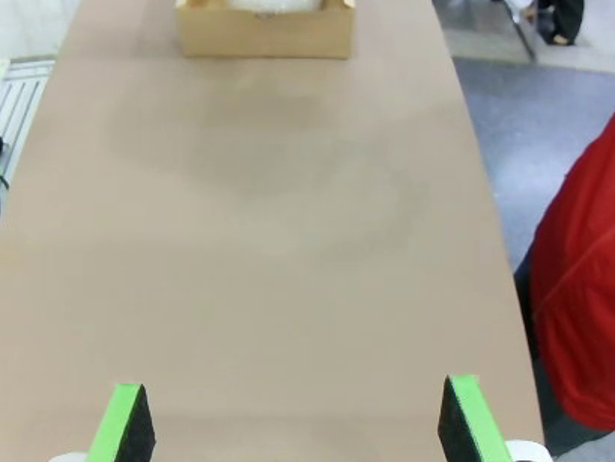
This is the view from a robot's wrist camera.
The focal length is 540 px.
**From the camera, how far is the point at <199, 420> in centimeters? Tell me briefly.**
I'd say 48.3 cm.

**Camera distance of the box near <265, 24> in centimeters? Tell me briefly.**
The camera is 70.9 cm from the box near <265, 24>.

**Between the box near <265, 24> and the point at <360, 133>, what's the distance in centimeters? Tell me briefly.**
Approximately 20.0 cm.

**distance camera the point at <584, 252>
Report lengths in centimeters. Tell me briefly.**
About 58.0 cm.

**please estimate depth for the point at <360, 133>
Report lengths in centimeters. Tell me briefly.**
It's 68.5 cm away.

